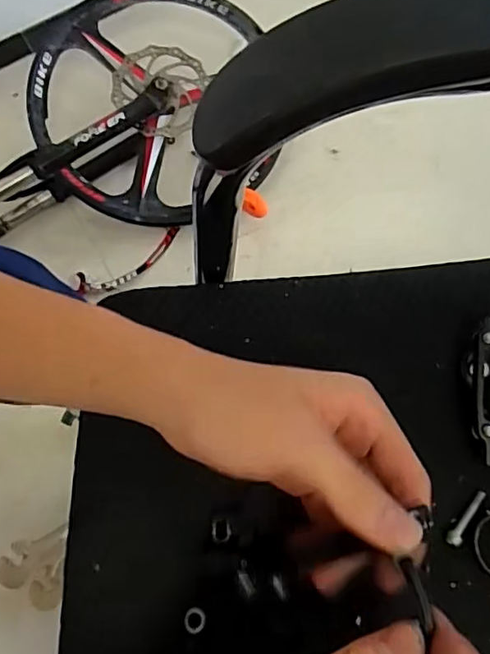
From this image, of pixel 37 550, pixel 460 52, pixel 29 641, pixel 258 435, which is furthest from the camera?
pixel 29 641

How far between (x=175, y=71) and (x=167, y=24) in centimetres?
20.0

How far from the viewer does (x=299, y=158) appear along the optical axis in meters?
0.92

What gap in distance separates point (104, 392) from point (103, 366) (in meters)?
0.02

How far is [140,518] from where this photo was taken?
0.34 m

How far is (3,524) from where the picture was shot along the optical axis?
81.5 cm

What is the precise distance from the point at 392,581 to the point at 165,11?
3.324 feet

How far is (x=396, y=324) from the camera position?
1.200 feet

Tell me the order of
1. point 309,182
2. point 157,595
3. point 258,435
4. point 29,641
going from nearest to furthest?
1. point 258,435
2. point 157,595
3. point 29,641
4. point 309,182

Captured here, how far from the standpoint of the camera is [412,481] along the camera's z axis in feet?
0.82

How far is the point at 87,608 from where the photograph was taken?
0.34 meters

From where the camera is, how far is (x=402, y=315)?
368 mm

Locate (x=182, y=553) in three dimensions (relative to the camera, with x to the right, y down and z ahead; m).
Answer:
(-0.033, 0.120, 0.333)

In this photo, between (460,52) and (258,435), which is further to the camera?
(258,435)

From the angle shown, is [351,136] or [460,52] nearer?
[460,52]

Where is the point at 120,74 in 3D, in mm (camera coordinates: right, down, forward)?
(-198, -402, 877)

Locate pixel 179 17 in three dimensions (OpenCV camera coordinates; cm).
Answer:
(-11.9, -55.8, 97.8)

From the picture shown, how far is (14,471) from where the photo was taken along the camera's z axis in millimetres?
818

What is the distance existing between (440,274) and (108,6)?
798 mm

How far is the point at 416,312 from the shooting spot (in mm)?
367

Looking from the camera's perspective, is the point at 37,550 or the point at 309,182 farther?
the point at 309,182

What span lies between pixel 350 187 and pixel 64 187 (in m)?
0.47

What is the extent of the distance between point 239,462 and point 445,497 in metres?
0.16
